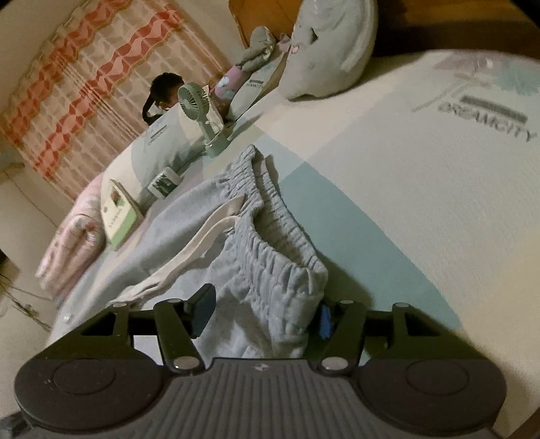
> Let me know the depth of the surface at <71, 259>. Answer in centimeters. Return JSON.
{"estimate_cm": 104.9}
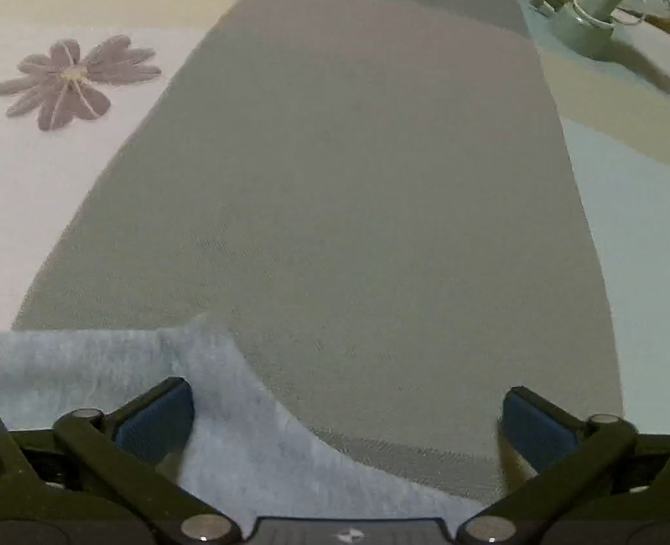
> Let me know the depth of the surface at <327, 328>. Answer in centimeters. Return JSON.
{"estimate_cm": 17.2}
